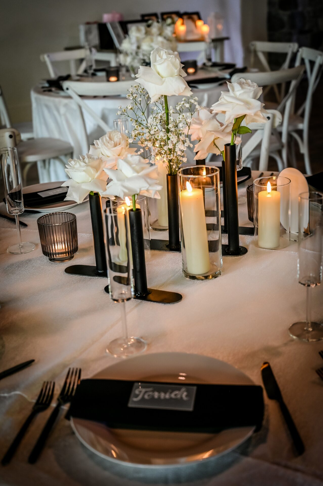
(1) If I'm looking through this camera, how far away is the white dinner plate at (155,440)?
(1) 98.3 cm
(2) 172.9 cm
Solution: (1)
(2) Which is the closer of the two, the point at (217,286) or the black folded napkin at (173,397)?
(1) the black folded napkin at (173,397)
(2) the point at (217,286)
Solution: (1)
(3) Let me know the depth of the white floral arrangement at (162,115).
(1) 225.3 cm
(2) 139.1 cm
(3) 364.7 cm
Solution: (2)
